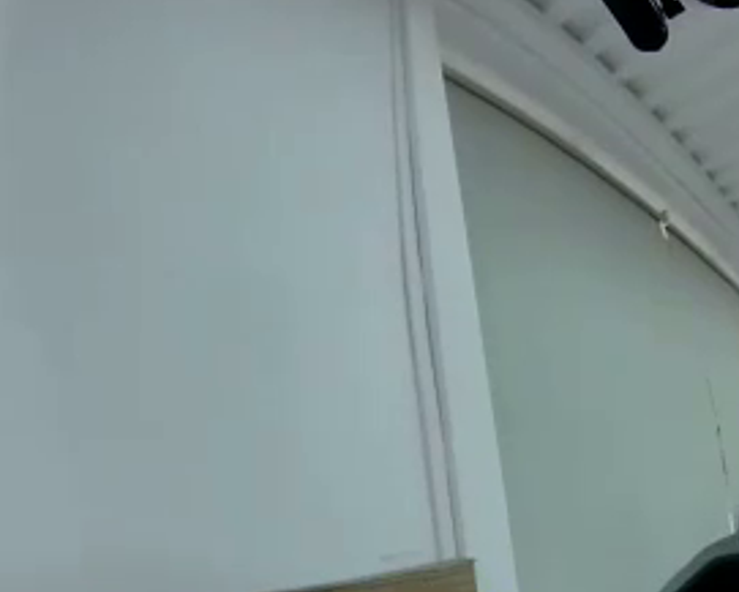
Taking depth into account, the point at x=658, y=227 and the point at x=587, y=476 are 182 cm apart.
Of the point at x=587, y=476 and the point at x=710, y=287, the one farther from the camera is the point at x=710, y=287.
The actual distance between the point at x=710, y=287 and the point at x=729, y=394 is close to 85 cm.
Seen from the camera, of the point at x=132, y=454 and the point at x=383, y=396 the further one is the point at x=383, y=396.
